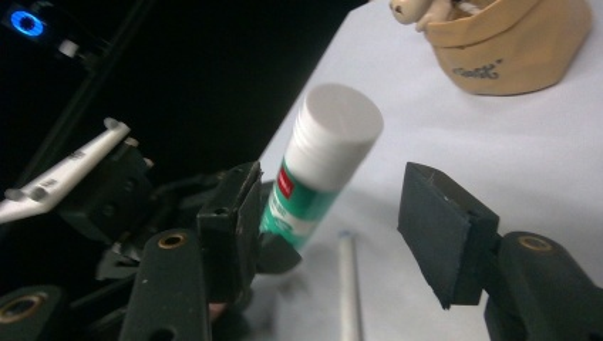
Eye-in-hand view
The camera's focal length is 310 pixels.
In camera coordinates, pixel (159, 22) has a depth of thirty-one inches.
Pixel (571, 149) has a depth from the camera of seven inches.
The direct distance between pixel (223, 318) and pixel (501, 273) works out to fourteen inches.
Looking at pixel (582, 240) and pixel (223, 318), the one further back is pixel (223, 318).
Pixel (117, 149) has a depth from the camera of seven inches.
